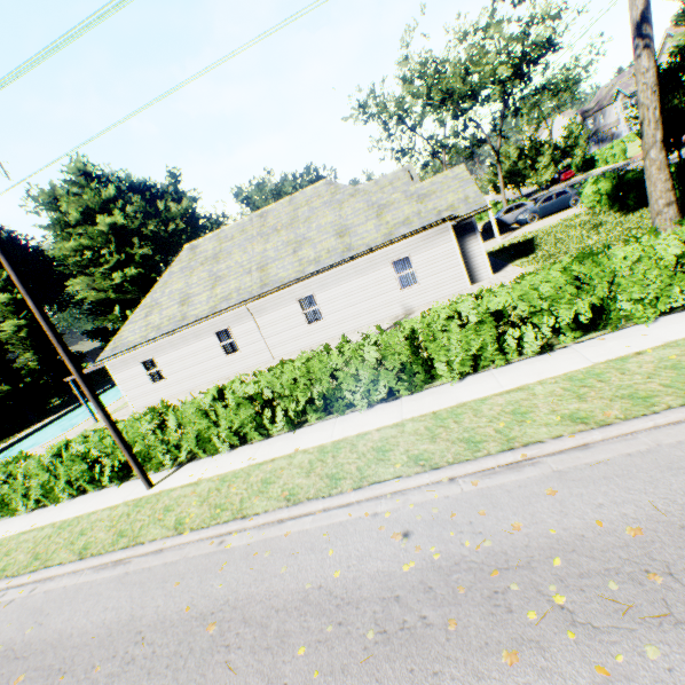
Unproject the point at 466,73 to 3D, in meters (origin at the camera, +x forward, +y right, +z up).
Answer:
(40.96, 14.05, 30.39)

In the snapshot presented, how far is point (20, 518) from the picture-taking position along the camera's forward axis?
12.2 m

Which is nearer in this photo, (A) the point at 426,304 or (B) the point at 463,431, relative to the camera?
(B) the point at 463,431

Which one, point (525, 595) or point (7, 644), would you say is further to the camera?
point (7, 644)

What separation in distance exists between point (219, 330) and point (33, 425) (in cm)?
2690

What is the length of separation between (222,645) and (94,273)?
51.8 metres

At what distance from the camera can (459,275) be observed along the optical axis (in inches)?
670

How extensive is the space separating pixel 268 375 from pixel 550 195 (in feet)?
89.2

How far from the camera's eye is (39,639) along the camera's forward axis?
21.1 ft

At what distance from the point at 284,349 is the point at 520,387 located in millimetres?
13763

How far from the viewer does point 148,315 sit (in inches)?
840

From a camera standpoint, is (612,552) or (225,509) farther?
(225,509)

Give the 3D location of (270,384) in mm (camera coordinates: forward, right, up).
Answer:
(9614, -1870, -1087)

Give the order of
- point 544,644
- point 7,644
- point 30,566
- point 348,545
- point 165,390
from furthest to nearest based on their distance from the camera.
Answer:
point 165,390 → point 30,566 → point 7,644 → point 348,545 → point 544,644

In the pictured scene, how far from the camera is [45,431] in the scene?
32.2 m

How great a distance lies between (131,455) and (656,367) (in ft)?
39.4

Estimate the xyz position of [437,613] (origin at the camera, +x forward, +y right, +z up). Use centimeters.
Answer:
(413, 106, -304)

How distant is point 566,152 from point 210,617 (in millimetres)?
63011

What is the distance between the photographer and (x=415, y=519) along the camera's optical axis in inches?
218

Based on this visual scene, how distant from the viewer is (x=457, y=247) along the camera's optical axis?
16.6m

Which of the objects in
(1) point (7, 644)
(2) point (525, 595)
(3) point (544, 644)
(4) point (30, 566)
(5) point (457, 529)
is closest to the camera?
(3) point (544, 644)

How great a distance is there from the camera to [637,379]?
6.24 m

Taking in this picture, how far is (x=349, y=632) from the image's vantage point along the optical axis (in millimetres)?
4330
